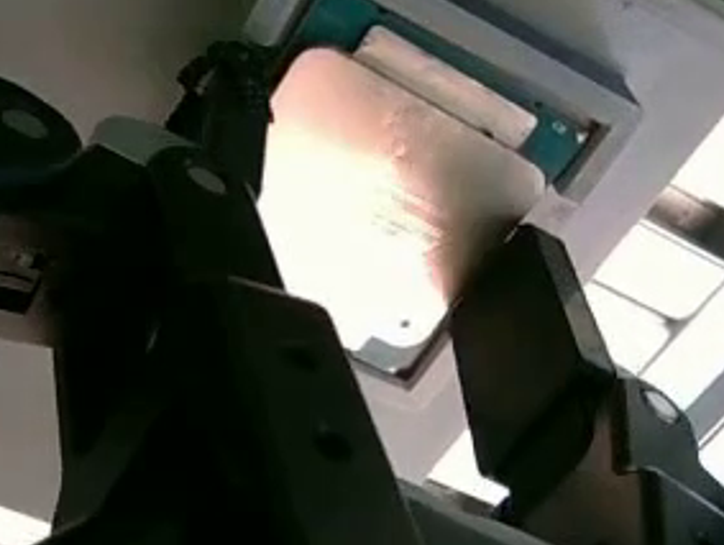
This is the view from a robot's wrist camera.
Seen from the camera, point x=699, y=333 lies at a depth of 20 cm.
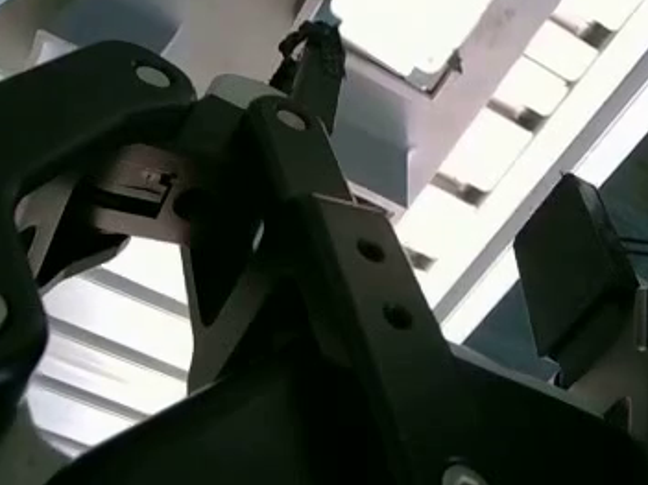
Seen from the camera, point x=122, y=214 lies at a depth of 11 cm.
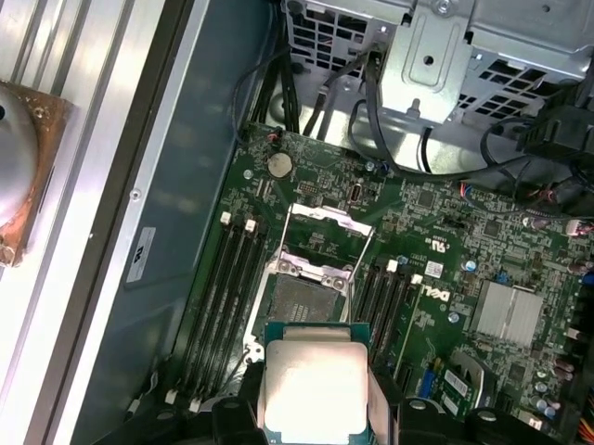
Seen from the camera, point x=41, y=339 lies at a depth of 33 cm.
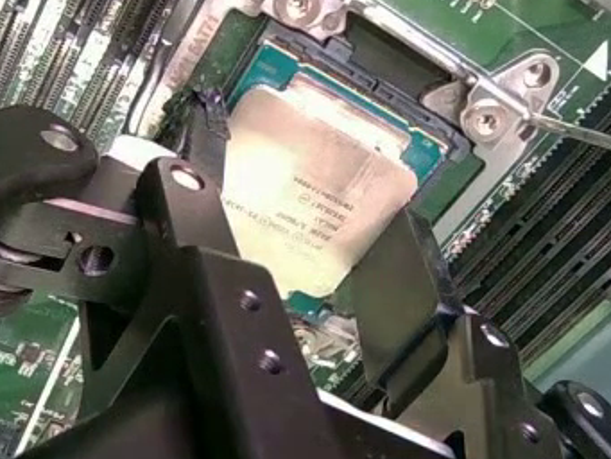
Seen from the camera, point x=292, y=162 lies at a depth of 15 cm.
